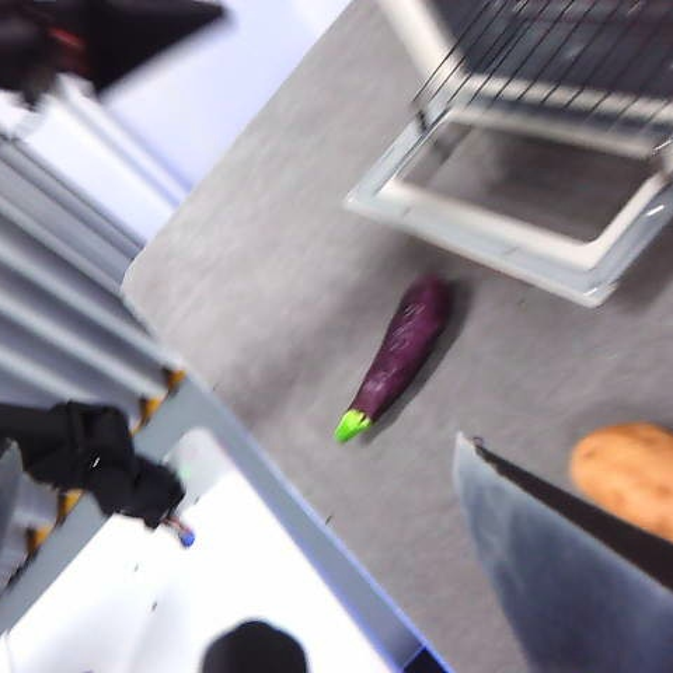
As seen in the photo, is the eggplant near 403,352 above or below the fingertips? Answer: above
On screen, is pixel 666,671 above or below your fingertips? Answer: below
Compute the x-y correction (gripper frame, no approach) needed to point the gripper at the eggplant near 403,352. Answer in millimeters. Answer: right by 134 mm, down by 137 mm
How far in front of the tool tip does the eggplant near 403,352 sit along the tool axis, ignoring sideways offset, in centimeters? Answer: 38.1 cm
